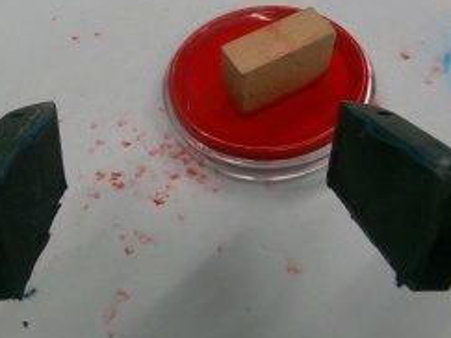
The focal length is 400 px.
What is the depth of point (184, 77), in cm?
16.3
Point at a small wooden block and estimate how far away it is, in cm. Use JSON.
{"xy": [279, 56], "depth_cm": 12.9}
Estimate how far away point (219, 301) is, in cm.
12.7
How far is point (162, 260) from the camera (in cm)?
13.7
